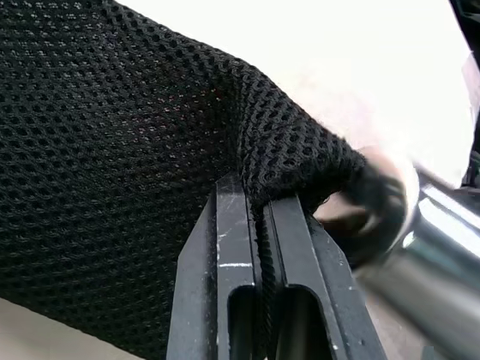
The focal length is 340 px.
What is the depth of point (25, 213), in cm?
8.3
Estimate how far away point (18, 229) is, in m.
0.082
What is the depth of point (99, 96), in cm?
9.7
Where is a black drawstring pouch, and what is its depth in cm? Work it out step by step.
Pixel: (93, 164)
Edge pixels: (20, 304), (167, 28)
Apparent size = √((167 - 20)² + (304 - 28)²) = 313 px
Real size ≈ 8.5 cm
Distance = focal length · real size / apparent size = 340 · 8.5 / 313 = 9.2 cm
